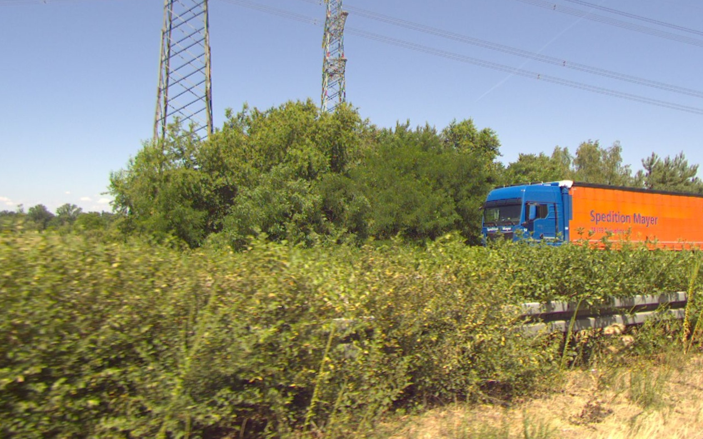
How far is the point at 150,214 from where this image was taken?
2578 cm

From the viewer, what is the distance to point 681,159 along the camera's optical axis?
163 ft

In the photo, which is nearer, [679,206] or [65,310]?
[65,310]

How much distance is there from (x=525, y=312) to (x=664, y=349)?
6.97 ft

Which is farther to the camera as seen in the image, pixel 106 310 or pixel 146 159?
pixel 146 159

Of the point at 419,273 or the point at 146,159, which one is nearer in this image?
the point at 419,273

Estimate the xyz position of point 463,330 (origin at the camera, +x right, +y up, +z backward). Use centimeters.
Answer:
(92, -88, -448)

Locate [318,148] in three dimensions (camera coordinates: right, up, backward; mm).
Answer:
(-2152, 4396, -35053)

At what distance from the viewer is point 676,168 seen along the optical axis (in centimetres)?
4812

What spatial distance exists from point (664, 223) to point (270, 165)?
21.7m

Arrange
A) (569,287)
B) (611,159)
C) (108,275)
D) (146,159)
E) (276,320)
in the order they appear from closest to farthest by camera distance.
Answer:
(108,275)
(276,320)
(569,287)
(146,159)
(611,159)

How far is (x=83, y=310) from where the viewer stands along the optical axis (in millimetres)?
3220

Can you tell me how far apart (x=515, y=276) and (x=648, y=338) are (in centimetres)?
178

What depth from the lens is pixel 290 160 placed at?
32.0 metres

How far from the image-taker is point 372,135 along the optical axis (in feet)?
159

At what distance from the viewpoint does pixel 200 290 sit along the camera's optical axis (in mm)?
3539

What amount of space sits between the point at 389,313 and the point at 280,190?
81.2 ft

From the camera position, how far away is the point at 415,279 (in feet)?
14.0

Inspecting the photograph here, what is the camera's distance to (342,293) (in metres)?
4.30

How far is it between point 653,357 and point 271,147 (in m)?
29.6

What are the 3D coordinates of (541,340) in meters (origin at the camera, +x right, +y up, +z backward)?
(1.82, -1.12, -5.22)

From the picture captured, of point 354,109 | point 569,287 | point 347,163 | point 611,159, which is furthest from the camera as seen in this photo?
point 611,159

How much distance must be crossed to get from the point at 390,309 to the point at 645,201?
2652 centimetres
